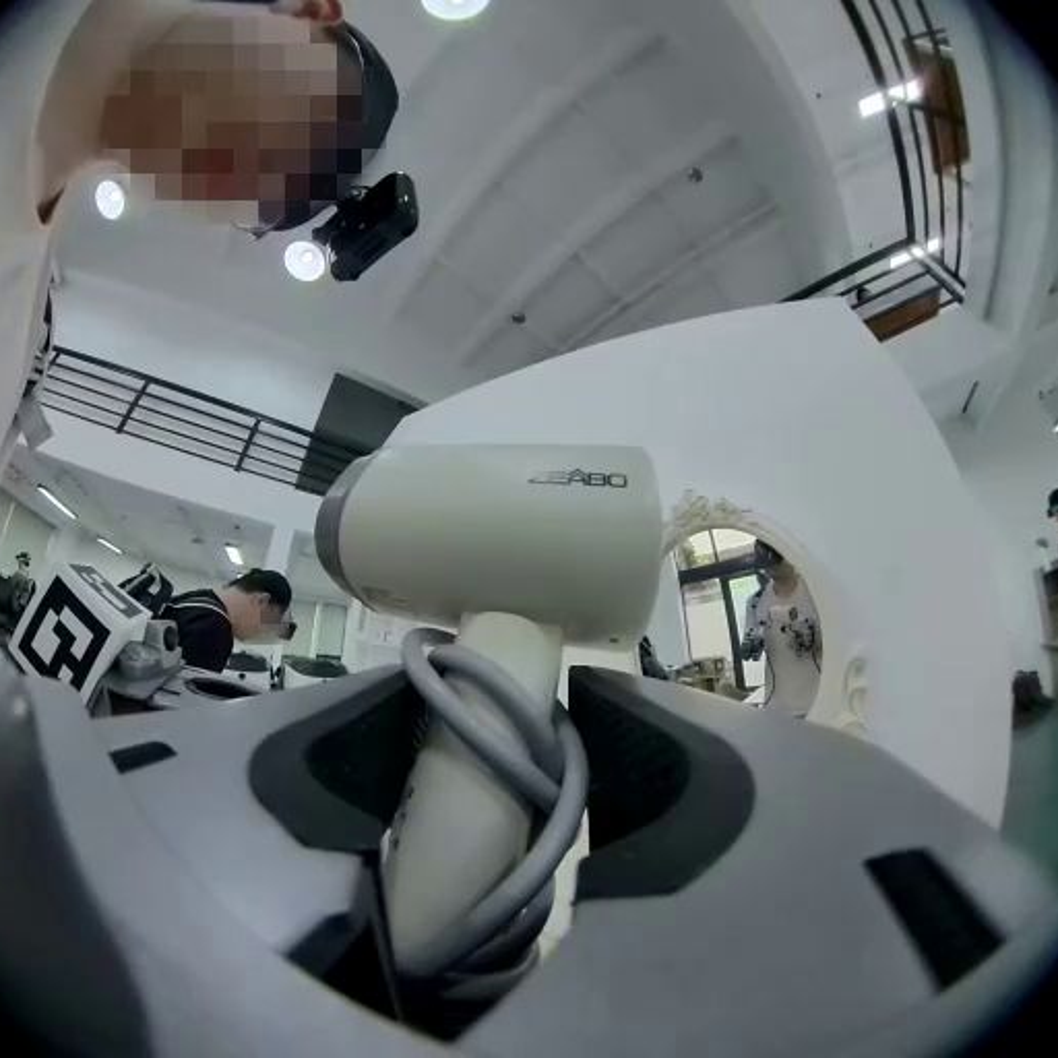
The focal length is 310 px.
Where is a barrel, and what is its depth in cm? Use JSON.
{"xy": [488, 538], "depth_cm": 8.7}
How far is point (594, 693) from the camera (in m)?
0.07
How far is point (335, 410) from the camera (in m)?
3.82
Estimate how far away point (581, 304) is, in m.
4.12
